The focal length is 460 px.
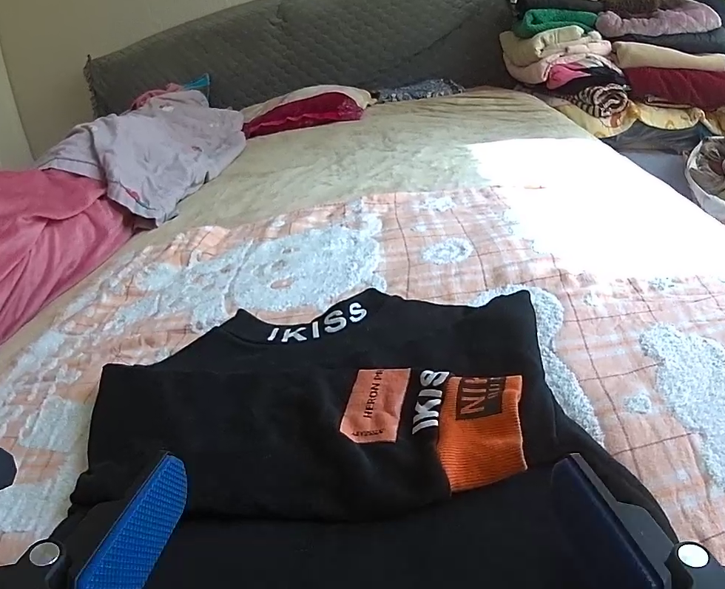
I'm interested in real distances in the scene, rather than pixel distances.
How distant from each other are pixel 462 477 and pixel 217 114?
5.514ft

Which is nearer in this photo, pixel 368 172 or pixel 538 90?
pixel 368 172

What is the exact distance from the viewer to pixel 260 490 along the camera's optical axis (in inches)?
10.27

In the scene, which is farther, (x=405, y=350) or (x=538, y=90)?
(x=538, y=90)

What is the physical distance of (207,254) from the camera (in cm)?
66.3

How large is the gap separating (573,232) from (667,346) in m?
0.24

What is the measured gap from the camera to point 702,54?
119.0 centimetres

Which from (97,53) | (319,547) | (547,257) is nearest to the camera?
(319,547)

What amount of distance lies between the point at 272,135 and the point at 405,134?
624 mm

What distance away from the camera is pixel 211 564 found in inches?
8.61

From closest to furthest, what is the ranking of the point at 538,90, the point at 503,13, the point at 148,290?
the point at 148,290
the point at 538,90
the point at 503,13

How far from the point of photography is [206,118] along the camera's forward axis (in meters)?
1.55

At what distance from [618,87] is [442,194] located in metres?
1.14

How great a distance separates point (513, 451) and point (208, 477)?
194 millimetres

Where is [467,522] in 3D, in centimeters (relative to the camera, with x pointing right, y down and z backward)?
(5.9, 12.6, -22.5)

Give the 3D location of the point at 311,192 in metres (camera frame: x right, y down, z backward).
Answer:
(-0.095, -0.193, -0.841)

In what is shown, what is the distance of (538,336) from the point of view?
13.36 inches

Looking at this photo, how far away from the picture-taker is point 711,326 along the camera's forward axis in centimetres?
32.6

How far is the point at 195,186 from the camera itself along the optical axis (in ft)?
3.51

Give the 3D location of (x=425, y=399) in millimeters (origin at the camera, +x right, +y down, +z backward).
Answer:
(43, 72, -306)

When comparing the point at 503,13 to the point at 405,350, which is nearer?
the point at 405,350

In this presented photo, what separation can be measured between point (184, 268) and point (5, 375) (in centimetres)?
31.6

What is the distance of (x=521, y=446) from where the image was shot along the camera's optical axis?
9.62 inches
